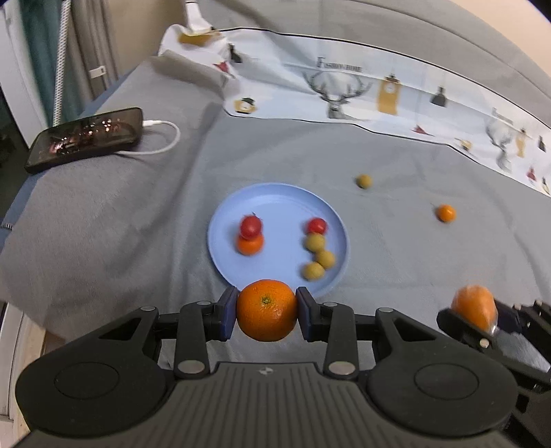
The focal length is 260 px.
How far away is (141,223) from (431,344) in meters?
0.279

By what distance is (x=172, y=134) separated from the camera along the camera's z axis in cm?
28.3

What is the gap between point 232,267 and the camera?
33.4 cm

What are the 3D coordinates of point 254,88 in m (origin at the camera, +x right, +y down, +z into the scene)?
(-0.037, -0.367, 0.590)

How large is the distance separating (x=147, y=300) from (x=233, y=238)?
14.9cm

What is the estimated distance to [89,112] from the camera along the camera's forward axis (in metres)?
0.276

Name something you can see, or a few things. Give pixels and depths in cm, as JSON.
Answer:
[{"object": "small orange", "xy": [446, 213], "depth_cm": 41.2}, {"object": "yellow-green fruit", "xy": [363, 180], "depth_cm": 45.1}, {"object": "white printed cloth", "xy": [379, 93], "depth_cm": 58.5}, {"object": "blue plate", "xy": [276, 203], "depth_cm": 40.1}, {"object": "black phone", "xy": [86, 138], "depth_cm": 22.7}]

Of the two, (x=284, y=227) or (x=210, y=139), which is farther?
(x=210, y=139)

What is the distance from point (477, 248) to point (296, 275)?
39.2cm

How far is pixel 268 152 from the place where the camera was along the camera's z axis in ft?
1.576

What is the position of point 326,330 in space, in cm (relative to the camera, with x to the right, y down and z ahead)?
(2.3, 3.9, 9.3)

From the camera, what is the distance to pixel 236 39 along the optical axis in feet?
1.608

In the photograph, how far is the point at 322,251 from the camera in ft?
1.128

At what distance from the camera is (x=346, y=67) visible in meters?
0.543

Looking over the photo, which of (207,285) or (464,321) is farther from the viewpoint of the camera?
(207,285)

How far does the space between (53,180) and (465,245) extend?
654 millimetres

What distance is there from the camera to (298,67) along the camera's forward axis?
0.556 m
